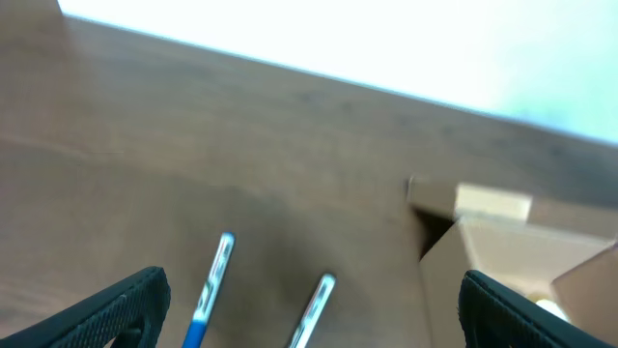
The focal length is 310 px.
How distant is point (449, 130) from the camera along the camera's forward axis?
0.611 metres

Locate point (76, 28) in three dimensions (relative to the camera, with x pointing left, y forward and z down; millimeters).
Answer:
(460, 606, -286)

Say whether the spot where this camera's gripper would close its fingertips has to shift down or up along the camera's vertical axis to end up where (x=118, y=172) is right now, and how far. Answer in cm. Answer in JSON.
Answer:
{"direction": "up", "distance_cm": 3.7}

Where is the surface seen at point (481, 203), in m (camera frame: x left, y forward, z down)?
(-0.263, 0.484, 0.044)

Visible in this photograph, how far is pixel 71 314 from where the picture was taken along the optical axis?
2.54 inches

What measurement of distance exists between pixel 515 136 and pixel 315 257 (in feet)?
1.722

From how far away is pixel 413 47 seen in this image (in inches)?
23.28

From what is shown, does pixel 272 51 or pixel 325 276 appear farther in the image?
pixel 272 51

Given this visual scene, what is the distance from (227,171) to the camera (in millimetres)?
440

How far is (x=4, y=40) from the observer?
54.1 cm

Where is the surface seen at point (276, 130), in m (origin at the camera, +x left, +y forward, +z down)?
(0.058, 0.516, -0.072)

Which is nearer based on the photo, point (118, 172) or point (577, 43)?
point (118, 172)

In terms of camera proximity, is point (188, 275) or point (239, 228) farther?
point (239, 228)

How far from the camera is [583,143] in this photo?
678 millimetres

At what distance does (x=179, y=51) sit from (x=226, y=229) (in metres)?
0.420

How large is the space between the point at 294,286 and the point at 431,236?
0.671 feet

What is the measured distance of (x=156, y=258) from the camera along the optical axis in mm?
341

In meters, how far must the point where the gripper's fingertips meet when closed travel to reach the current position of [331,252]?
0.299

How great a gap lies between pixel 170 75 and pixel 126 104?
0.104 metres

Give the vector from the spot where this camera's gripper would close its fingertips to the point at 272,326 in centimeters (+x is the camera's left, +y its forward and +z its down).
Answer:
(3.9, 22.3, 12.0)

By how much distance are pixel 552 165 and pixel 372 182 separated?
39.5 centimetres

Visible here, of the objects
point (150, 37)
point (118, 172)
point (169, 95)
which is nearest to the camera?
point (118, 172)

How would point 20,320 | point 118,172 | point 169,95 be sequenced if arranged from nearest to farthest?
point 20,320, point 118,172, point 169,95

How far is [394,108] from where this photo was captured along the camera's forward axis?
0.626 metres

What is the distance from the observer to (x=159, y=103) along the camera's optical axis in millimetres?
506

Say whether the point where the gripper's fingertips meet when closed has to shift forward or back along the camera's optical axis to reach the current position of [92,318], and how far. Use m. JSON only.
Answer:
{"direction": "back", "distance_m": 0.030}

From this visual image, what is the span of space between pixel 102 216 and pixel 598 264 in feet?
1.904
